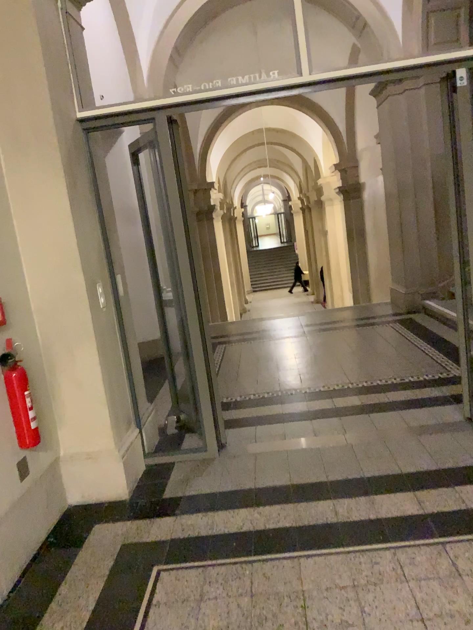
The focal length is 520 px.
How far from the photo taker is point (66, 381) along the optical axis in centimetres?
293

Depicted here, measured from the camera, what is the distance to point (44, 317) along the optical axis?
2865 millimetres

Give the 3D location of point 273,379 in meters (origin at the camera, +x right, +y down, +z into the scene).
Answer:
(0.36, 0.67, 4.91)

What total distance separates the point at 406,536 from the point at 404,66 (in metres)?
2.48

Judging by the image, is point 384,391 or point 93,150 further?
point 384,391

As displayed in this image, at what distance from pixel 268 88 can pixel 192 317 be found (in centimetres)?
149

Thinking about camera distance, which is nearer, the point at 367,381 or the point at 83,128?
the point at 83,128

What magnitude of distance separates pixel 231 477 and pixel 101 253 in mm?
1520

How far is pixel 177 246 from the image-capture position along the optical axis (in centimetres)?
318

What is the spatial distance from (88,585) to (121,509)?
24.2 inches

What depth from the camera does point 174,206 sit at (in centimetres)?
314

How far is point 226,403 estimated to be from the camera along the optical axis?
14.4 ft

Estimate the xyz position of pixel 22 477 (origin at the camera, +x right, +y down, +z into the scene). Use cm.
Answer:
(-102, 81, 251)

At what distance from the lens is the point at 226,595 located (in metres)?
2.08

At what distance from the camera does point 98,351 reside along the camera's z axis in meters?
2.92

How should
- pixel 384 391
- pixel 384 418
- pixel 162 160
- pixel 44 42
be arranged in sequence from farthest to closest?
1. pixel 384 391
2. pixel 384 418
3. pixel 162 160
4. pixel 44 42

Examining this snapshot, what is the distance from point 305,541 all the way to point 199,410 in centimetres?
127

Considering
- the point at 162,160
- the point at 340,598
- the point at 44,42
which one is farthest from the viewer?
the point at 162,160

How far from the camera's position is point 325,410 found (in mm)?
3951

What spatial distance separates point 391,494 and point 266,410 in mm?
1559

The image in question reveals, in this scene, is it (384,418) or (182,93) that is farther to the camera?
(384,418)

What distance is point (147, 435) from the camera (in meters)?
3.47

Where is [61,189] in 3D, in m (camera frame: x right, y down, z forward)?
(-0.91, -0.62, 2.75)
